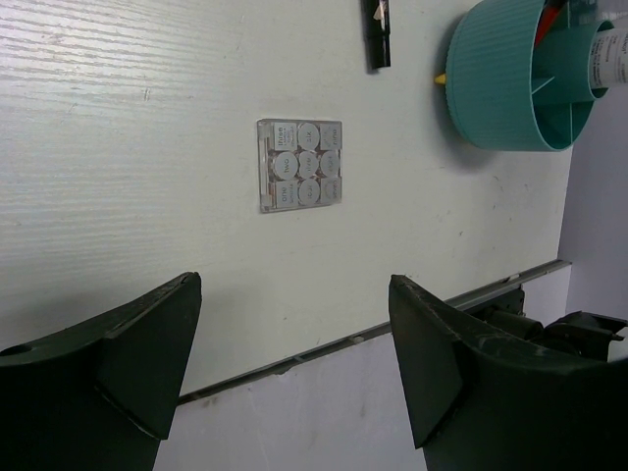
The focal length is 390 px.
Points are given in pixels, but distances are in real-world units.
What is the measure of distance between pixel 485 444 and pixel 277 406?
0.909ft

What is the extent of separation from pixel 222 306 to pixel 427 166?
0.815ft

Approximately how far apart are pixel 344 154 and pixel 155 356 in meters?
0.25

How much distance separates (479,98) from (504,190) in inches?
7.74

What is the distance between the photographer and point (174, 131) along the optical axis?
0.24 m

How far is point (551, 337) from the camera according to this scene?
1.381 feet

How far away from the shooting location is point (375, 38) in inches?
12.17

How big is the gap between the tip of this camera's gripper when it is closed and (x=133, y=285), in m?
0.14

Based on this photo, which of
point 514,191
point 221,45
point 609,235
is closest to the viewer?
point 221,45

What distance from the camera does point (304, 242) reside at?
31.4 centimetres

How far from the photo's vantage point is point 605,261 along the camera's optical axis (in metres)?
0.64

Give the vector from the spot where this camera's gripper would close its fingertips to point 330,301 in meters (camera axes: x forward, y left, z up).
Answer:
(0.194, -0.026, -0.039)

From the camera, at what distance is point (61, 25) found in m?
0.20

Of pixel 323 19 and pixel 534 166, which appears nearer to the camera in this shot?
pixel 323 19

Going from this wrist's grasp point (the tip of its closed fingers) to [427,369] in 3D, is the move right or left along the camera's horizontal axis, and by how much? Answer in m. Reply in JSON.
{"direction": "right", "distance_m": 0.037}

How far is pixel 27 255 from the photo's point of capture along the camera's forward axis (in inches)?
8.02

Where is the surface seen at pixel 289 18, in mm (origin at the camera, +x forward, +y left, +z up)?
(271, 12, 157)

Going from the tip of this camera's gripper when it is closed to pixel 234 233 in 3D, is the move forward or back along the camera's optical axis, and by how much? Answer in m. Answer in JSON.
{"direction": "forward", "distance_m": 0.125}

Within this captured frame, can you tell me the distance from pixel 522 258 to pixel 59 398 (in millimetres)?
614

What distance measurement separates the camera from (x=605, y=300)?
64.9cm

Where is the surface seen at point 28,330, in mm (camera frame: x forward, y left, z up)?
(210, 153, -50)

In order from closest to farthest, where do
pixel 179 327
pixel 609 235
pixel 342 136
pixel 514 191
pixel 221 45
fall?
pixel 179 327, pixel 221 45, pixel 342 136, pixel 514 191, pixel 609 235

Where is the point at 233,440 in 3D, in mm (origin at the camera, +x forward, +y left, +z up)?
(300, 58, -158)

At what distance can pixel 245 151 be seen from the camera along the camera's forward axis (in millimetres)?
269

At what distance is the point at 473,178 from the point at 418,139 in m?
0.11

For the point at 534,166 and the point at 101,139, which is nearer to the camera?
the point at 101,139
